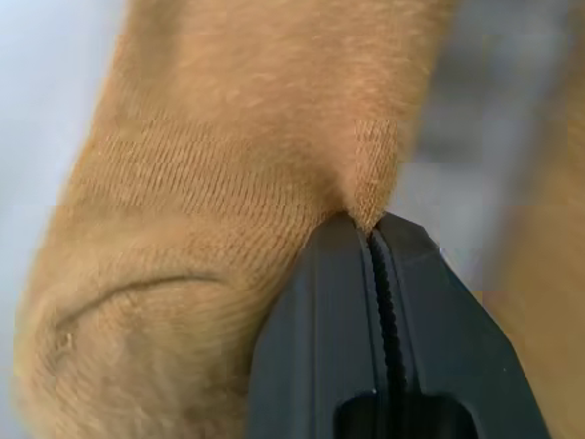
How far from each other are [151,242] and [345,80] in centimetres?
4.6

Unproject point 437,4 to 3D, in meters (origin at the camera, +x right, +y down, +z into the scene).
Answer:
(0.027, -0.040, 0.095)

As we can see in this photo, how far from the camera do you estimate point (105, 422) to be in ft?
0.254

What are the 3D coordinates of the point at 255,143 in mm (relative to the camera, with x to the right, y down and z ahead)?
(-7, -15, 102)

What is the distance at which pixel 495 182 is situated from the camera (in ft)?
0.357

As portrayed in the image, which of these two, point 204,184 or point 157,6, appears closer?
point 204,184

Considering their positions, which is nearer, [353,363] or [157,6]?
[353,363]

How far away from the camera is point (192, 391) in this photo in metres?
0.076

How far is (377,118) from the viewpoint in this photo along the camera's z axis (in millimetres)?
91

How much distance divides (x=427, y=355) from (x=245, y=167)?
5.1cm

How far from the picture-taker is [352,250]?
0.078 metres

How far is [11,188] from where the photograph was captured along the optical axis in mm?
121

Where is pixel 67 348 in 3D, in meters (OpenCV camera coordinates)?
(-0.033, 0.019, 0.080)

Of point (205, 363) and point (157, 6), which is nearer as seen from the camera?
point (205, 363)

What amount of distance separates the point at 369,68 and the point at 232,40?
0.035 meters

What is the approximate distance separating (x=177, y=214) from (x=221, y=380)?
0.032 m

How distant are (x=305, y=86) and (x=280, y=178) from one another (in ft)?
0.066

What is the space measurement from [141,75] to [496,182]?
0.264 feet

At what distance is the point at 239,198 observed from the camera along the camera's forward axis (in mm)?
96

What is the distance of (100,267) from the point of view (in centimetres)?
8.5

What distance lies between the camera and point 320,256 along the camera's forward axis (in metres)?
0.077

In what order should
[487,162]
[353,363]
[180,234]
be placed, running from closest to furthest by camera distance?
1. [353,363]
2. [180,234]
3. [487,162]

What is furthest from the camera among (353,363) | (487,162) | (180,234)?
(487,162)
